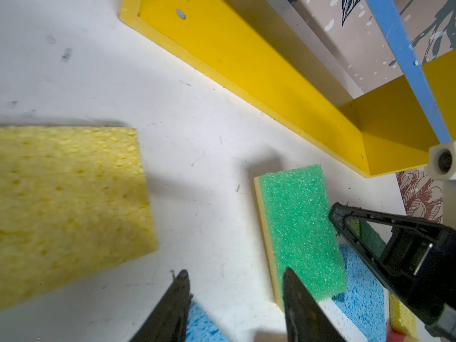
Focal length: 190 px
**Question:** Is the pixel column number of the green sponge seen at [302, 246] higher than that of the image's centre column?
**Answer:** Yes

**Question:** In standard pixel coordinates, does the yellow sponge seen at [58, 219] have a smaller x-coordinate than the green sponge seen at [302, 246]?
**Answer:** Yes

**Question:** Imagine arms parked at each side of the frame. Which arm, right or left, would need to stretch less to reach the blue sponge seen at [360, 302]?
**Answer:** Right

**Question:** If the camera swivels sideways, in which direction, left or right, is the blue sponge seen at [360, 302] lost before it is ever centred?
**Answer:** Left

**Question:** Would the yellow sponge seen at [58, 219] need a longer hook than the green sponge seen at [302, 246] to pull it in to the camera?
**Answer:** No

